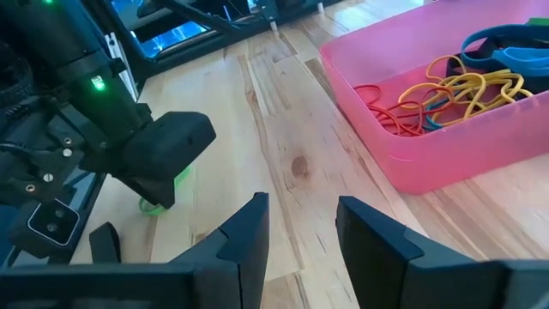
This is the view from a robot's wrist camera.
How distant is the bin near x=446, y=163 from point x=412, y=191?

37 mm

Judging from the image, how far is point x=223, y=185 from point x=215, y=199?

18 mm

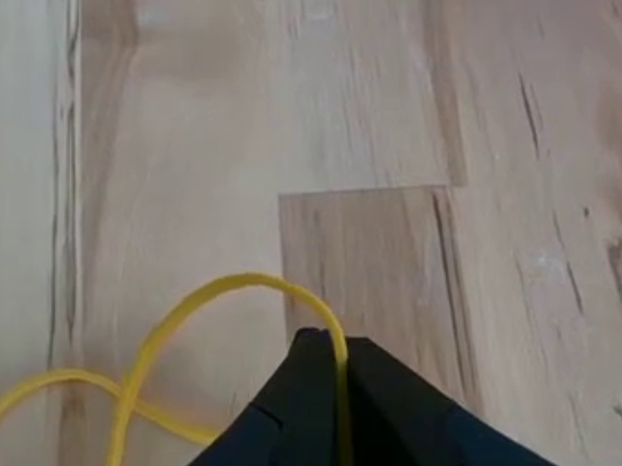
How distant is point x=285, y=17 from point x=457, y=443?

111 mm

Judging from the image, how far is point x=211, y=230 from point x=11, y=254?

44 mm

